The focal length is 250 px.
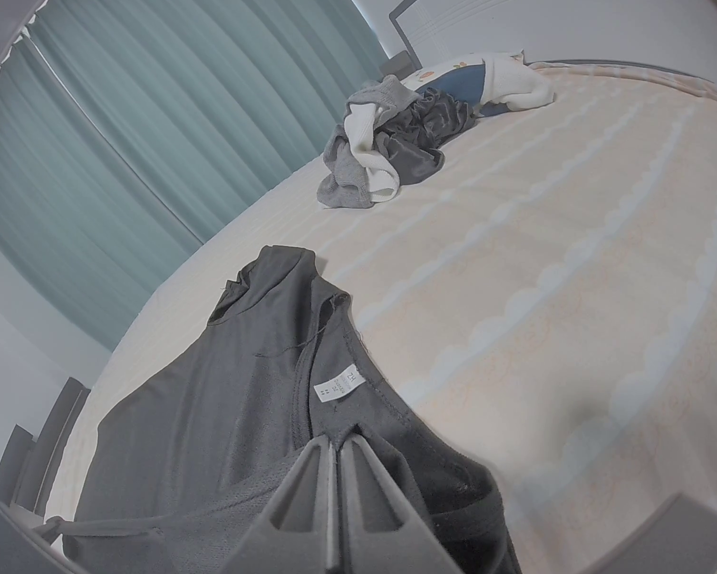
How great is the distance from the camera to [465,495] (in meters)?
0.077

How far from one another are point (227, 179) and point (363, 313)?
163.3cm

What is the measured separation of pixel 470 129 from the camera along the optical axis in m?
0.396

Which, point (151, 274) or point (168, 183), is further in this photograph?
point (151, 274)

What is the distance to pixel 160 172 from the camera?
4.063ft

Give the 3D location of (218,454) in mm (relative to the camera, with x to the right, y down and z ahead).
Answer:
(-109, 132, 150)

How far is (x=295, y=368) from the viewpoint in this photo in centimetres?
18.1

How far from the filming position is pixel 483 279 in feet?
0.535

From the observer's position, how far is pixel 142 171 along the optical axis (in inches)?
46.95

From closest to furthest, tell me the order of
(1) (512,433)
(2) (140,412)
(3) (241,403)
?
1. (1) (512,433)
2. (3) (241,403)
3. (2) (140,412)

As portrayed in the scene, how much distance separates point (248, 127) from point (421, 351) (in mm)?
1689

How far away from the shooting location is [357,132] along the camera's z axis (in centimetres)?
32.0

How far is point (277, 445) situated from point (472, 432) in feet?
0.387

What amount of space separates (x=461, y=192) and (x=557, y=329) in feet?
0.621

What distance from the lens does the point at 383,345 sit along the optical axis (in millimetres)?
166

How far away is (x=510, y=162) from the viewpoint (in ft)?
0.829

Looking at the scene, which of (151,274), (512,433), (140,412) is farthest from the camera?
(151,274)

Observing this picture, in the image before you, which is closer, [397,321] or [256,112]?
[397,321]

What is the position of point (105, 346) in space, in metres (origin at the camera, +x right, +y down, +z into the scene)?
(-2.631, 0.570, 1.728)

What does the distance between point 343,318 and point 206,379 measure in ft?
0.594

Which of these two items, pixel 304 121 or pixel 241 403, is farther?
pixel 304 121

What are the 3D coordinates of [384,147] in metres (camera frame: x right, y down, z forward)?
(0.041, -0.206, 0.343)

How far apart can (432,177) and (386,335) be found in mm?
247
